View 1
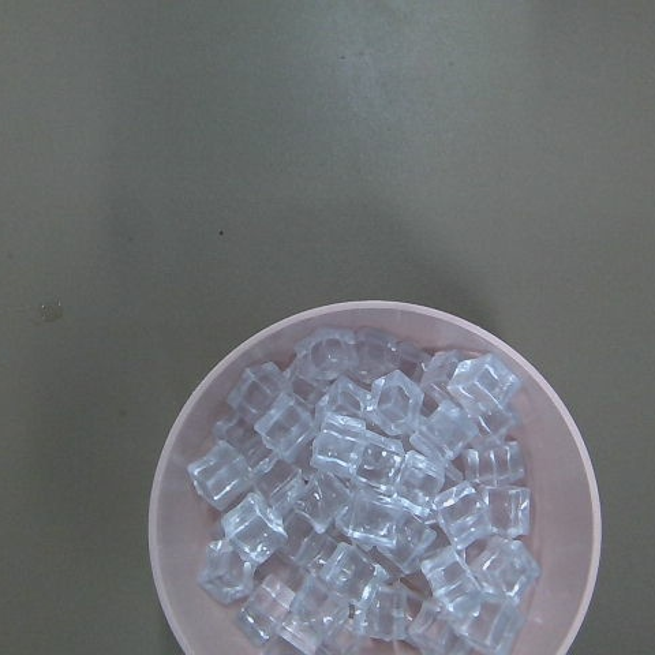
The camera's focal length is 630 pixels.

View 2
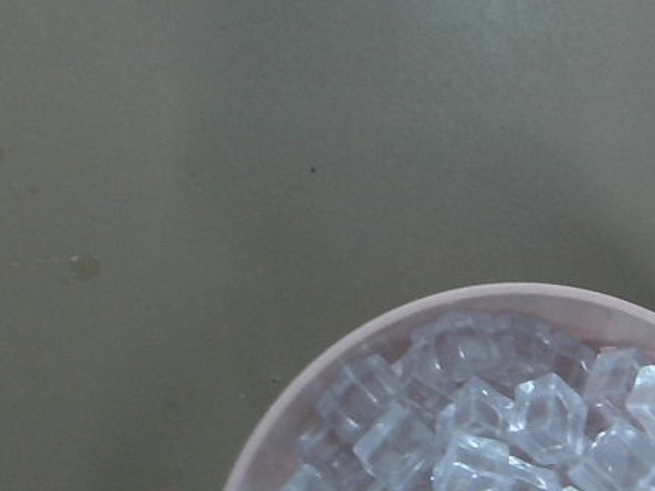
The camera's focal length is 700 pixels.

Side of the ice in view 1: left.
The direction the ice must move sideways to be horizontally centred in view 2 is left.
